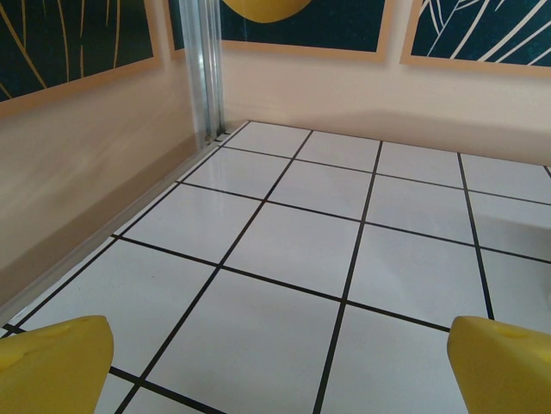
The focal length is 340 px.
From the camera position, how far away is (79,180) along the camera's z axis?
0.343 m

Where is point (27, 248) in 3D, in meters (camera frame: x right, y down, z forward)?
(-0.221, 0.036, 0.303)

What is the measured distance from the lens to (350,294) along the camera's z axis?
0.820ft

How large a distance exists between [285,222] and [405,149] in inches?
9.14

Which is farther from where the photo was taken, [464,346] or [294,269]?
[294,269]

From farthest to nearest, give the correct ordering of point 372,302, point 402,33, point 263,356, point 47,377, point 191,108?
1. point 191,108
2. point 402,33
3. point 372,302
4. point 263,356
5. point 47,377

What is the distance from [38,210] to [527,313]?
15.90 inches

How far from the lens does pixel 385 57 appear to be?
0.426 metres

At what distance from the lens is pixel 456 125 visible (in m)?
0.438

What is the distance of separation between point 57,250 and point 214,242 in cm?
16.8

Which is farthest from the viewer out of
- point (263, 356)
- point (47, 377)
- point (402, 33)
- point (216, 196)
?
point (402, 33)

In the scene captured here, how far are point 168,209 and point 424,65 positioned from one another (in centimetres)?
34.9

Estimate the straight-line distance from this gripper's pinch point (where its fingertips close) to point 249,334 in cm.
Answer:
13.7

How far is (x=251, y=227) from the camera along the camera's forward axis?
31.3 cm

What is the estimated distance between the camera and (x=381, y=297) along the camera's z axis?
0.247m

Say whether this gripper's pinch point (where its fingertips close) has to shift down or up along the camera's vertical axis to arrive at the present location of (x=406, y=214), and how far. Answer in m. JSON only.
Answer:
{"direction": "up", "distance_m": 0.029}

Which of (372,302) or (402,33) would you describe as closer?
(372,302)

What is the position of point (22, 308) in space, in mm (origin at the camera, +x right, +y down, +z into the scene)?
(-176, 69, 236)

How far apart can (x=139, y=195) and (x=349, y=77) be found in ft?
1.037

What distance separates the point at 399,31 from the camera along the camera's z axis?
407 mm

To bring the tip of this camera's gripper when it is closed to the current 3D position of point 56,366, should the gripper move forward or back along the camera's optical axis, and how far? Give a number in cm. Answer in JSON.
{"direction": "back", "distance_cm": 2.2}

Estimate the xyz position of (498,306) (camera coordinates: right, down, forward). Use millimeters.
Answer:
(161, 70, 242)

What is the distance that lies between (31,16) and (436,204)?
1.305 feet

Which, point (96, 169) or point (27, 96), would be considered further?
point (96, 169)

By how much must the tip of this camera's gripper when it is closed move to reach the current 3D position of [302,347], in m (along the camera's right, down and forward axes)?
(0.017, 0.053, 0.120)

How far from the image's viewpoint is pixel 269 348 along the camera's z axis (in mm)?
213

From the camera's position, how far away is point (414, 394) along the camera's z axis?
191 millimetres
